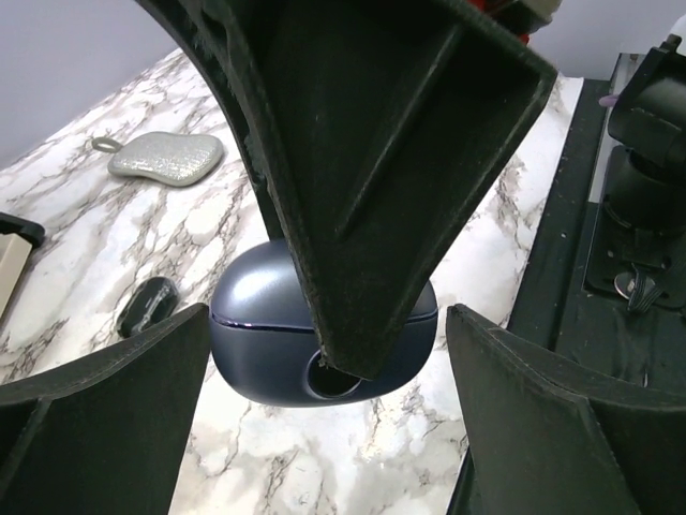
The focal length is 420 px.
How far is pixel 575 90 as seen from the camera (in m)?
0.533

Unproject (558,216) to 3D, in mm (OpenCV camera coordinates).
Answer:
(206, -45, 403)

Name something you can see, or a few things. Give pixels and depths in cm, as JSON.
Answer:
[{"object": "small rounded periwinkle-blue charging case", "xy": [257, 322], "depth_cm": 10.2}]

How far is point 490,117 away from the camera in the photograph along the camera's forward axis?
0.092 meters

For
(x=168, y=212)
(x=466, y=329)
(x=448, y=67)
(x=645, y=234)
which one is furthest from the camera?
(x=168, y=212)

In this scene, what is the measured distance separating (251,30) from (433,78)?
36 mm

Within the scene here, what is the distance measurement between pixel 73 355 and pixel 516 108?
417 mm

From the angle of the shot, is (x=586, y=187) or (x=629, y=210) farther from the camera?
(x=586, y=187)

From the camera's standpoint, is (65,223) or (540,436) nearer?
(540,436)

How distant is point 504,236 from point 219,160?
1.173ft

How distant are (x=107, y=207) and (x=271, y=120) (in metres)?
0.508

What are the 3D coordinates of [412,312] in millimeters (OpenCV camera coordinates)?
(17, 13, 111)

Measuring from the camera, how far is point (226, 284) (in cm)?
10.6

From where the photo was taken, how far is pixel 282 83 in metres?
0.083

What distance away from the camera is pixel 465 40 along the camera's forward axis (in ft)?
0.272

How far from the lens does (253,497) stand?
280 millimetres

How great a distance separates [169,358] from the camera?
115 millimetres

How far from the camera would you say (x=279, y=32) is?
8.0cm
